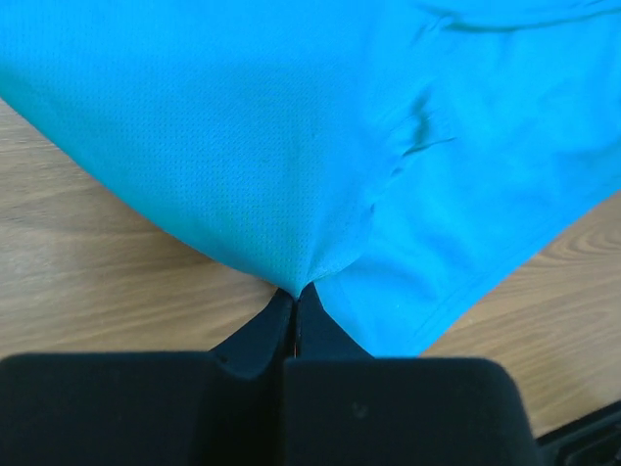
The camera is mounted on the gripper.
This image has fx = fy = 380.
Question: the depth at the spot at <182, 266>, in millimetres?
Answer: About 170 mm

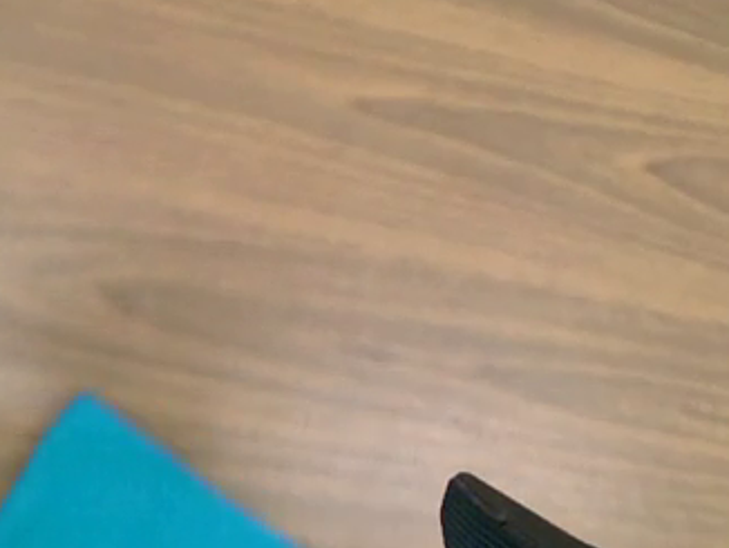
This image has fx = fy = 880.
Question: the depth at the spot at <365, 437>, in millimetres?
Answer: About 259 mm

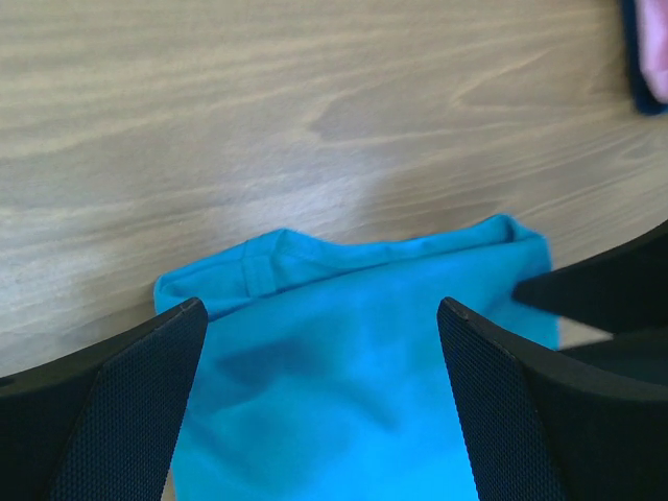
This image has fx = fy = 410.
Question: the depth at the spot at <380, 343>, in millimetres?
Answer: About 218 mm

